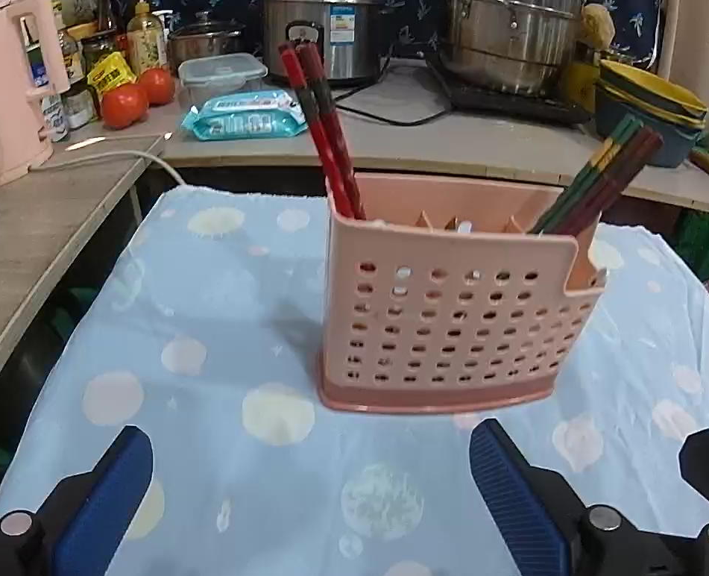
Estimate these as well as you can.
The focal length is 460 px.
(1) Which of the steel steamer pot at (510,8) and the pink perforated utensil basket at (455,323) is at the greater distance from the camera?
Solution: The farther one is the steel steamer pot.
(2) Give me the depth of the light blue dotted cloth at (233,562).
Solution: 21.9cm, roughly.
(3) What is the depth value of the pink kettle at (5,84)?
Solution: I'd estimate 41.5cm.
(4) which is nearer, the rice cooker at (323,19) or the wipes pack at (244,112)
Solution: The wipes pack is nearer.
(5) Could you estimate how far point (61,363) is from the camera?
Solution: Point (61,363) sits about 31.2cm away.
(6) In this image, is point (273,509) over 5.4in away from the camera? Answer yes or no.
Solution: yes
